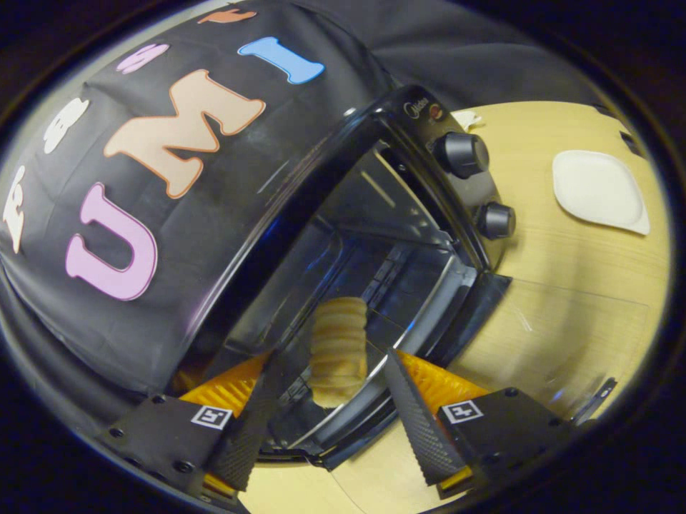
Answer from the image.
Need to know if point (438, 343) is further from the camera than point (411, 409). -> yes
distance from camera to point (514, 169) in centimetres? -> 23.4 cm
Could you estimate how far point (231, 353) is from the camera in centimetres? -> 24.4 cm
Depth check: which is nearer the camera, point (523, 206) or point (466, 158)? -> point (466, 158)
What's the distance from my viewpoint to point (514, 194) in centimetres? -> 21.6 cm
